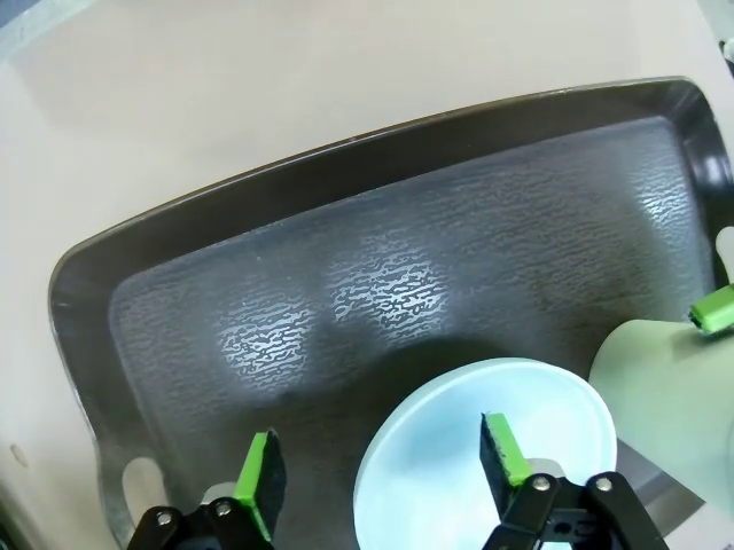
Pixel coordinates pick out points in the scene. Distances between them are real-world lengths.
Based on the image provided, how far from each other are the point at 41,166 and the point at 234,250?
112 millimetres

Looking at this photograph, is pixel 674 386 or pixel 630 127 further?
pixel 630 127

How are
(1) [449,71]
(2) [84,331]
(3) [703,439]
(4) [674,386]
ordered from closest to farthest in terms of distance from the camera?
1. (3) [703,439]
2. (4) [674,386]
3. (2) [84,331]
4. (1) [449,71]

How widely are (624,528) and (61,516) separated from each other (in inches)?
10.14

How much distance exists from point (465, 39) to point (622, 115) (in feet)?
0.346

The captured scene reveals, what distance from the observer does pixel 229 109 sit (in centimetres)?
17.4

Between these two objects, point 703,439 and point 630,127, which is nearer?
point 703,439

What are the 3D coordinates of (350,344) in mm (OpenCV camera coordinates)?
(-4, 27, 185)

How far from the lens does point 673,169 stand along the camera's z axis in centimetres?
20.4

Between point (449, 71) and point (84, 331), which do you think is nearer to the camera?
point (84, 331)

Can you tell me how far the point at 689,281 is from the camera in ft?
0.685

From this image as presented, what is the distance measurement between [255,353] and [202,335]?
25 mm

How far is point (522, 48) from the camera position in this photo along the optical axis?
0.202 m

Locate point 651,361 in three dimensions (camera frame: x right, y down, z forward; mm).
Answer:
(132, 35, 154)

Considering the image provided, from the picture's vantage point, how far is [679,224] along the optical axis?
206 millimetres

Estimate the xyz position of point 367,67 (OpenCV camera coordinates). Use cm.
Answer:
(0.4, -10.7, 18.6)

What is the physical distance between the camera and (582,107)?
19.0cm

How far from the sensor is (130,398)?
16.8 centimetres

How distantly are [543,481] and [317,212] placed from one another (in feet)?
0.455

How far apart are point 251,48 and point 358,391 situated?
0.171 metres

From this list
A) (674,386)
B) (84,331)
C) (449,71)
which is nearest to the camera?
(674,386)

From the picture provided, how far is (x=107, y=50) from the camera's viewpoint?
0.159 m

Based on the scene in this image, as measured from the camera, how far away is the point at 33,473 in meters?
0.160
